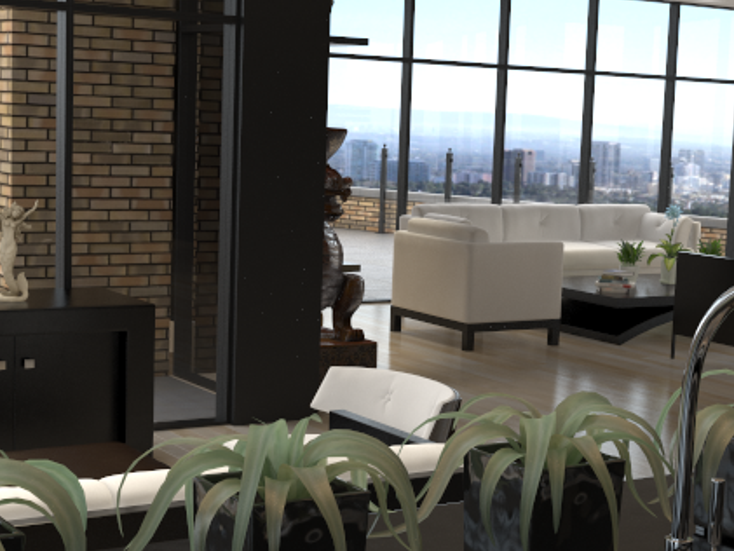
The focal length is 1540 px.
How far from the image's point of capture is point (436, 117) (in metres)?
13.2

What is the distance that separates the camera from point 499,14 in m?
13.4

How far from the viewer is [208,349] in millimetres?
7857

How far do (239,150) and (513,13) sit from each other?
626cm

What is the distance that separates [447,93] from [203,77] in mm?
5728

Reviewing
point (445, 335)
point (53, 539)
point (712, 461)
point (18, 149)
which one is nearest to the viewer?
point (712, 461)

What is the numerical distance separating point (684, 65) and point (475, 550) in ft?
43.1

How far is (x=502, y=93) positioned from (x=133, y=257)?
254 inches

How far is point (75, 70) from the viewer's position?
734 centimetres

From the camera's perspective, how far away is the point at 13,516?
10.8 feet

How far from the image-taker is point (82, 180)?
24.4 feet

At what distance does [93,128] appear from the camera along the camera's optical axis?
742 cm

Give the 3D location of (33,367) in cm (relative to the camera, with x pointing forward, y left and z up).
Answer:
(663, 140, -39)

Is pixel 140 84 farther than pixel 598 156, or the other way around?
pixel 598 156

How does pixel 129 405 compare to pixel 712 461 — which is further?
pixel 129 405

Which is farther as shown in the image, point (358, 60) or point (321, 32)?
point (358, 60)

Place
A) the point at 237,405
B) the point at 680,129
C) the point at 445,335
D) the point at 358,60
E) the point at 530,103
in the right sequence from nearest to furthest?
1. the point at 237,405
2. the point at 445,335
3. the point at 358,60
4. the point at 530,103
5. the point at 680,129

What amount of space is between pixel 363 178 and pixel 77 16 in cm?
570

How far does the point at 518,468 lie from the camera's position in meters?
1.86

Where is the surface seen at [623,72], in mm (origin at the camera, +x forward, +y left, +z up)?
(14157, -2373, 1876)

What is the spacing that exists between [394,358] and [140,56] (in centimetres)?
334

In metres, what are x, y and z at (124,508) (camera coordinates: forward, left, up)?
(3.40, 0.53, -0.51)

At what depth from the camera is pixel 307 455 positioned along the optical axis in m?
1.78
